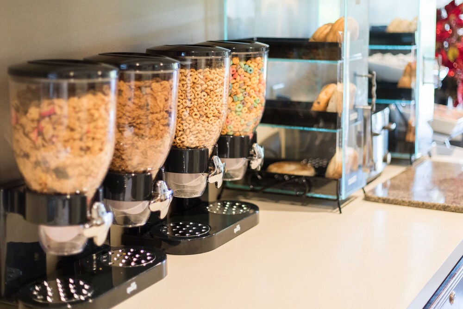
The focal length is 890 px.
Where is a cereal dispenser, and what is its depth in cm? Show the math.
Position in the image: (197, 159)
Endpoints: (191, 254), (202, 46)
Size in the image = sqrt((202 - 191)^2 + (254 - 46)^2) = 208 px
Actual size: about 37.8 cm
Distance from the camera = focal length * actual size / size in the image = 890 * 37.8 / 208 = 161.7 cm
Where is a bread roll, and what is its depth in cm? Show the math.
Position in the image: (291, 168)
Endpoints: (267, 167), (315, 170)
Size in the image = sqrt((315 - 267)^2 + (170 - 167)^2) = 48 px
Actual size: about 10.9 cm
Distance from the camera = focal length * actual size / size in the image = 890 * 10.9 / 48 = 202.1 cm
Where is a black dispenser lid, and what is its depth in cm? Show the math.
Position in the image: (62, 70)
Endpoints: (8, 69), (117, 71)
Size in the image = sqrt((117 - 8)^2 + (71 - 69)^2) = 109 px
Actual size: about 16.0 cm
Distance from the camera = focal length * actual size / size in the image = 890 * 16.0 / 109 = 130.6 cm
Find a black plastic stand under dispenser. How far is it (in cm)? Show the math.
Position in the image: (195, 221)
Endpoints: (122, 239), (256, 206)
Size in the image = sqrt((256 - 122)^2 + (239 - 206)^2) = 138 px
Actual size: about 27.2 cm
Distance from the camera = focal length * actual size / size in the image = 890 * 27.2 / 138 = 175.4 cm
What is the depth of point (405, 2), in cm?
241.4
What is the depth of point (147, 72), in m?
1.43
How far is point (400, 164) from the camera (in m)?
2.51
